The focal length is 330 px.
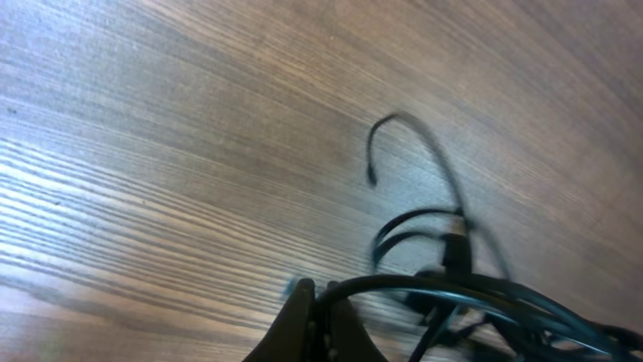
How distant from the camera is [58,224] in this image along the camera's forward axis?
0.849 ft

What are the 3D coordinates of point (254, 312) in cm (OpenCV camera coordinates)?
(-7.0, 13.6, 33.9)

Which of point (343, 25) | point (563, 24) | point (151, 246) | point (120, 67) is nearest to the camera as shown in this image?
point (120, 67)

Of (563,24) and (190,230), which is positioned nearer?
(190,230)

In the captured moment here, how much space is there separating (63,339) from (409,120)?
0.377m

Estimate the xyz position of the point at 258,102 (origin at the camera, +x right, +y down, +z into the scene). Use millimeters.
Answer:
(-52, -65, 265)

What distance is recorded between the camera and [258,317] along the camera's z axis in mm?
342

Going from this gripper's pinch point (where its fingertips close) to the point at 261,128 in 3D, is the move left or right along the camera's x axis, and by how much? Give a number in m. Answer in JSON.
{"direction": "left", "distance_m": 0.050}

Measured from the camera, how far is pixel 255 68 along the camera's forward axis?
0.837 feet

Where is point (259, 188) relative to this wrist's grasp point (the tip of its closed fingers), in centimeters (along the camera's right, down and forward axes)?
(-5.5, -2.8, 19.6)

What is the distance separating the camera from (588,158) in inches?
15.06

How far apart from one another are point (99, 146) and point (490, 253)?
422mm

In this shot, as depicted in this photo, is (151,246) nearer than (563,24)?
Yes

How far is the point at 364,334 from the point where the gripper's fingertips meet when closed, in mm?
33

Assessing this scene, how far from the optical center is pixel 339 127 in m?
0.290

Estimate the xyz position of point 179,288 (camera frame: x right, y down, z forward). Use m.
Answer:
(-0.135, 0.100, 0.307)

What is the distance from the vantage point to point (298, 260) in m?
0.329

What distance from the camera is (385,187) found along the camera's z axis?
12.78 inches

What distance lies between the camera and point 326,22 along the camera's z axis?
0.841 ft

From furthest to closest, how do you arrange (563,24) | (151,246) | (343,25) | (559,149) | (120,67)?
(559,149) → (563,24) → (151,246) → (343,25) → (120,67)

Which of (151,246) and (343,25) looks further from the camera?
(151,246)

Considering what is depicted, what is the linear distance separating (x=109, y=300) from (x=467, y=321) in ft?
1.376

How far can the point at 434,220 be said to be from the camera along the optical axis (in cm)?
35.6

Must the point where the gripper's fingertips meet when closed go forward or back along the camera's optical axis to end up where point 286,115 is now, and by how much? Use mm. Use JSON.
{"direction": "forward", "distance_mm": 179}

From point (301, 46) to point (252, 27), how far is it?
40mm

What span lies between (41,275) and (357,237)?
0.280 meters

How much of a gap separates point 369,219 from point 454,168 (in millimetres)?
104
